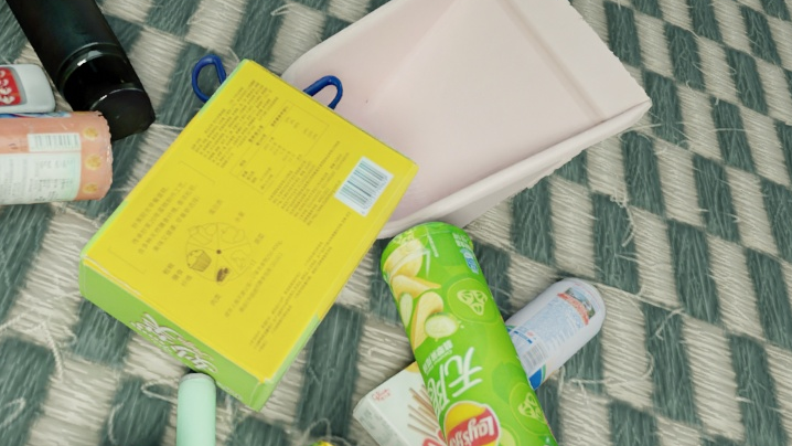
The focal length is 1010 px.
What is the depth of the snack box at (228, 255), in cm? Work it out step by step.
Endpoints: (324, 102), (159, 349)
Physical size: about 21.2 cm
Size in the image = sqrt((324 - 159)^2 + (349 - 102)^2) = 297 px
Depth = focal length * physical size / size in the image = 1010 * 21.2 / 297 = 72.1 cm
